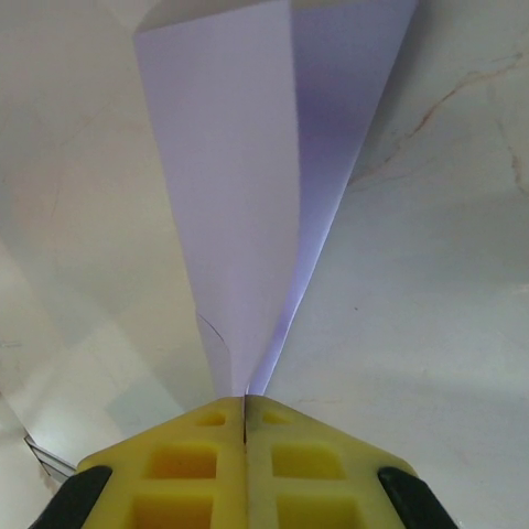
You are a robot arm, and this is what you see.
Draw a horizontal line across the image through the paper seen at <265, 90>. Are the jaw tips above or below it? below
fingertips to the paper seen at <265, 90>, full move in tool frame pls right 0.5 centimetres, then up 6.3 centimetres, then forward 4.5 centimetres
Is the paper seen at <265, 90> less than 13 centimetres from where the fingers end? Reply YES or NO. YES
